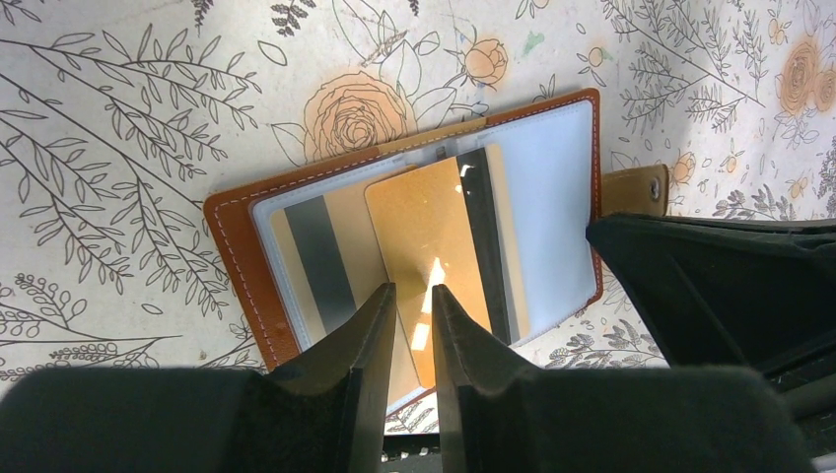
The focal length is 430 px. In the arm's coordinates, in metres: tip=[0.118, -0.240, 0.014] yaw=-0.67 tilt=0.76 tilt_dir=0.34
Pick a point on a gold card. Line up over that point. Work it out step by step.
Gold card: pixel (424, 222)
Spot straight below the gripper: (408, 289)
Error right in the image ~ 0.006 m
Error up in the image ~ 0.024 m
Image right, in the arm's axes = (cos(yaw), sin(yaw)) = (cos(-0.67), sin(-0.67)) = (0.784, -0.621)
Image up, in the arm's axes = (-sin(yaw), cos(yaw)) = (0.621, 0.784)
Move = error right * image right + error up * image up = 0.006 * (0.784, -0.621) + 0.024 * (0.621, 0.784) = (0.020, 0.015) m
Target = tip + move = (0.118, -0.240) + (0.020, 0.015) = (0.138, -0.225) m
Length of the move = sqrt(0.020**2 + 0.015**2) = 0.025 m
Lined up already (within 0.02 m)? 0.025 >= 0.02, so no
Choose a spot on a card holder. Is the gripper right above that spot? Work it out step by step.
Card holder: pixel (242, 264)
Spot straight below the gripper: (408, 289)
Error right in the image ~ -0.054 m
Error up in the image ~ 0.017 m
Image right, in the arm's axes = (cos(yaw), sin(yaw)) = (cos(-0.67), sin(-0.67)) = (0.784, -0.621)
Image up, in the arm's axes = (-sin(yaw), cos(yaw)) = (0.621, 0.784)
Move = error right * image right + error up * image up = -0.054 * (0.784, -0.621) + 0.017 * (0.621, 0.784) = (-0.032, 0.047) m
Target = tip + move = (0.118, -0.240) + (-0.032, 0.047) = (0.086, -0.193) m
Length of the move = sqrt((-0.032)**2 + 0.047**2) = 0.057 m
Lined up (within 0.02 m)? 0.057 >= 0.02, so no
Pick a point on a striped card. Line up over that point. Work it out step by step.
Striped card: pixel (315, 261)
Spot straight below the gripper: (408, 289)
Error right in the image ~ -0.032 m
Error up in the image ~ 0.015 m
Image right, in the arm's axes = (cos(yaw), sin(yaw)) = (cos(-0.67), sin(-0.67)) = (0.784, -0.621)
Image up, in the arm's axes = (-sin(yaw), cos(yaw)) = (0.621, 0.784)
Move = error right * image right + error up * image up = -0.032 * (0.784, -0.621) + 0.015 * (0.621, 0.784) = (-0.016, 0.032) m
Target = tip + move = (0.118, -0.240) + (-0.016, 0.032) = (0.102, -0.208) m
Length of the move = sqrt((-0.016)**2 + 0.032**2) = 0.036 m
Lined up already (within 0.02 m)? 0.036 >= 0.02, so no
